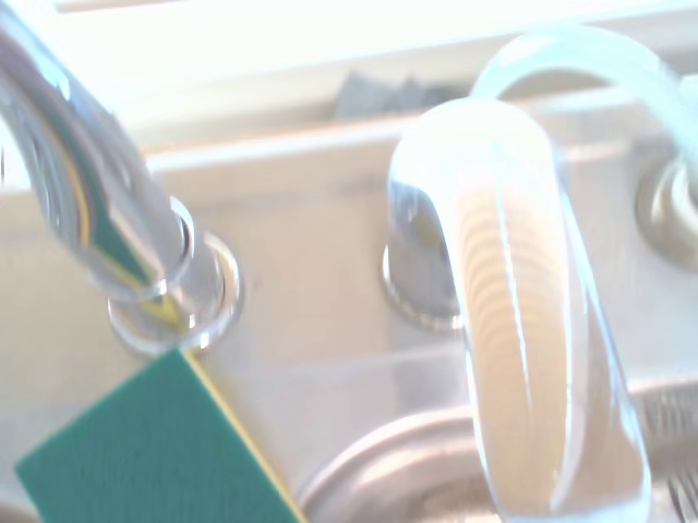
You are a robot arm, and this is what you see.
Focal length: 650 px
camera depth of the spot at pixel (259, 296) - 24.6 centimetres
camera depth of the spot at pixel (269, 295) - 24.6 centimetres
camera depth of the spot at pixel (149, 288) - 20.4 centimetres
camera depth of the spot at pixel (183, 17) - 36.0 centimetres
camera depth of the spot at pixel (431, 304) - 23.4 centimetres
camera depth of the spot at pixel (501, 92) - 32.2 centimetres
